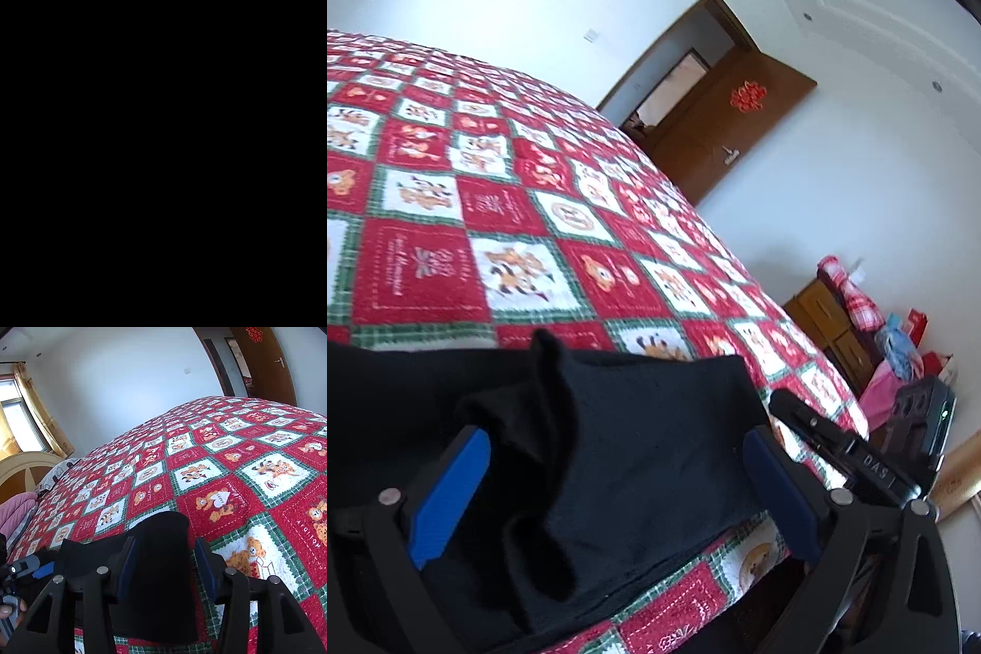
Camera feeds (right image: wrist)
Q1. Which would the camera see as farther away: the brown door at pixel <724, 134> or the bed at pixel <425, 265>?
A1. brown door

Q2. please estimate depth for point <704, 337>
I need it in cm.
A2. 33

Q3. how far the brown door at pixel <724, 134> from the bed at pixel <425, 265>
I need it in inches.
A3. 110

